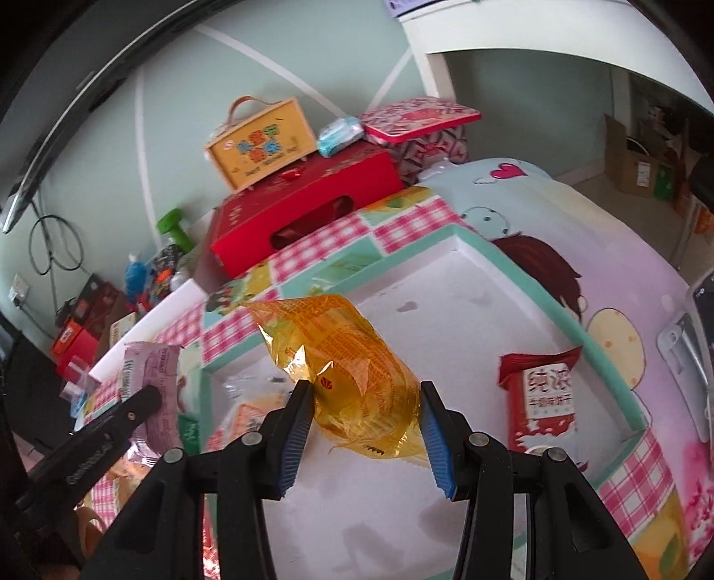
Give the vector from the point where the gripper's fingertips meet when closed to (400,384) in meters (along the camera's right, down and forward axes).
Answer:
(0.015, -0.008, -0.021)

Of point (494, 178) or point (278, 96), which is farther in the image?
point (278, 96)

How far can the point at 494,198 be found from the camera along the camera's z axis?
279 millimetres

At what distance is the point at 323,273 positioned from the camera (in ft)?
0.966

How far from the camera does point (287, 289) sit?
0.303 metres

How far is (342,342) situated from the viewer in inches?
4.52

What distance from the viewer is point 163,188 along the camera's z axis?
0.491 meters

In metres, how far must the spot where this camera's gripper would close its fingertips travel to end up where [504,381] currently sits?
0.088

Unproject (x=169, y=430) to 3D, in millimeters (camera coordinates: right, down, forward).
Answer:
(-143, 86, 154)

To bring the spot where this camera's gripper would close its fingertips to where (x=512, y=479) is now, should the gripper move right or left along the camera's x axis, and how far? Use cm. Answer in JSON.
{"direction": "right", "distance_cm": 3.8}

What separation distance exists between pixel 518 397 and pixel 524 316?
76 millimetres

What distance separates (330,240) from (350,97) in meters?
0.465

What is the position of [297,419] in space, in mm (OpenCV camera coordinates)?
(-22, 36, 89)

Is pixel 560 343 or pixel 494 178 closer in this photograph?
pixel 560 343

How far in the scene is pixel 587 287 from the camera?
174 mm

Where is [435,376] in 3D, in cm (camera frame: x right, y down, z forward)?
(5.3, 4.4, 18.9)

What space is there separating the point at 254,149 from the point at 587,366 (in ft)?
1.977

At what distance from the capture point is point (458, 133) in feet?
1.466

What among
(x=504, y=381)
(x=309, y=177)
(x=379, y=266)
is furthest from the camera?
(x=309, y=177)

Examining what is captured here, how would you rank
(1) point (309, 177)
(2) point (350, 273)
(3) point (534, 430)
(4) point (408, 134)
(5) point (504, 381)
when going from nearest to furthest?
(3) point (534, 430) < (5) point (504, 381) < (2) point (350, 273) < (4) point (408, 134) < (1) point (309, 177)

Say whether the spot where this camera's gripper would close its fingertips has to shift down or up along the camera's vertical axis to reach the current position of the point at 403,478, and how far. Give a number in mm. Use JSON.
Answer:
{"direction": "down", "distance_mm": 69}

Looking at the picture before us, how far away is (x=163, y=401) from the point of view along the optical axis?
160 millimetres

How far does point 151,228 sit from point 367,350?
73.9 cm

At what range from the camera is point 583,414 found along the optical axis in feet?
0.414

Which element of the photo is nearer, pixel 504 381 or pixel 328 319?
pixel 328 319

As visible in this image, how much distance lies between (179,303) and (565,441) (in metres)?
0.500
